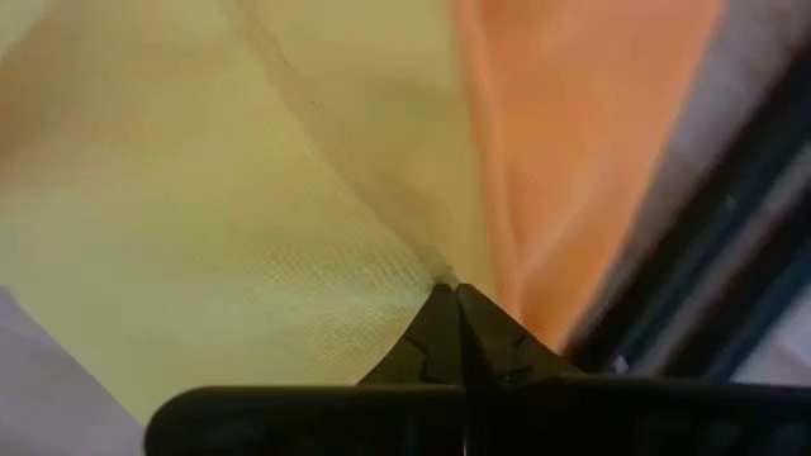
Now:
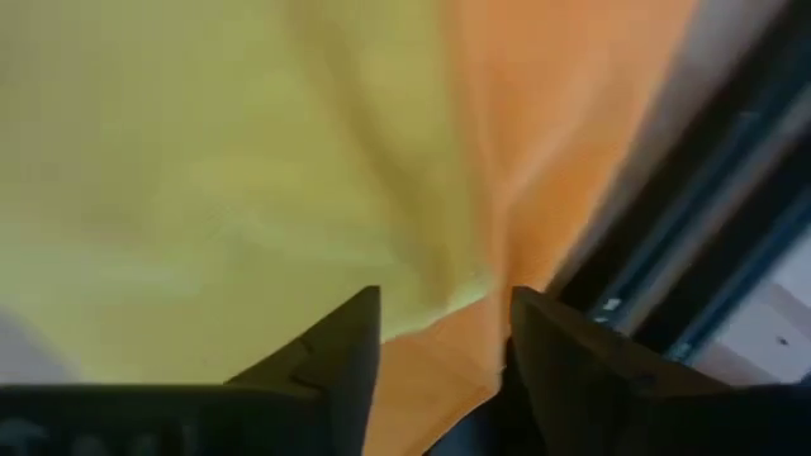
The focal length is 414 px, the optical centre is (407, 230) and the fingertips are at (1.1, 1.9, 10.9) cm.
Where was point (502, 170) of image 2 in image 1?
[521, 250]
